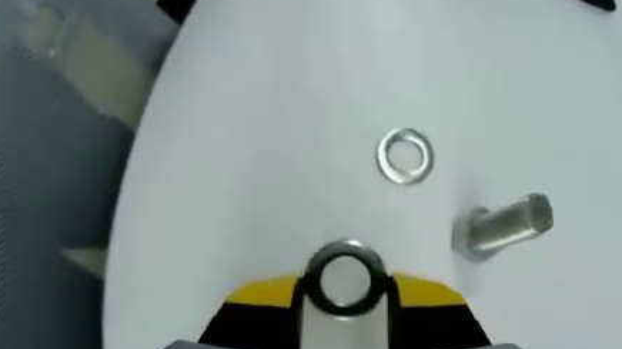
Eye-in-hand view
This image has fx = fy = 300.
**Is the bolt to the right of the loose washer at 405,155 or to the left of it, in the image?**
right

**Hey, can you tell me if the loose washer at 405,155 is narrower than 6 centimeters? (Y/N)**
Y

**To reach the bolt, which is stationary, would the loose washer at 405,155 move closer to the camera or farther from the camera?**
closer

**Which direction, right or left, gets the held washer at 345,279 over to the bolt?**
right

